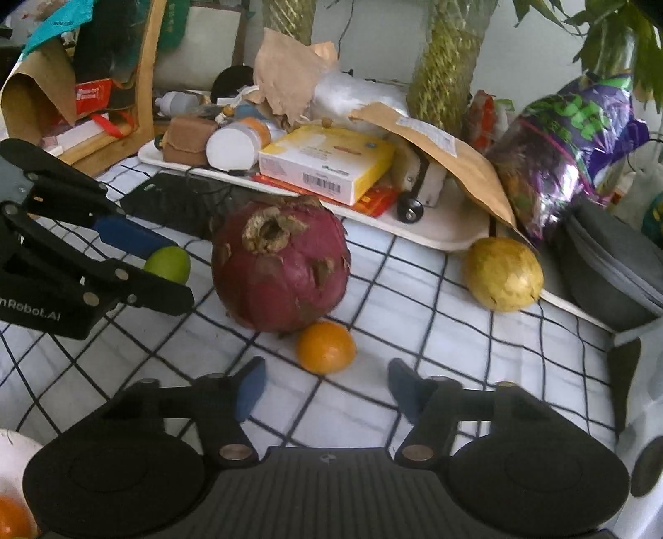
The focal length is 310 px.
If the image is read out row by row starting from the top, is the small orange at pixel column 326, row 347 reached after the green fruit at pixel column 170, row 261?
yes
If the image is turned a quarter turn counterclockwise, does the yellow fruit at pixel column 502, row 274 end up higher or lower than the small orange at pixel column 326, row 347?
higher
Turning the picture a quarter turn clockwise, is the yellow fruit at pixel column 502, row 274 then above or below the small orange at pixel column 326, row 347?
below
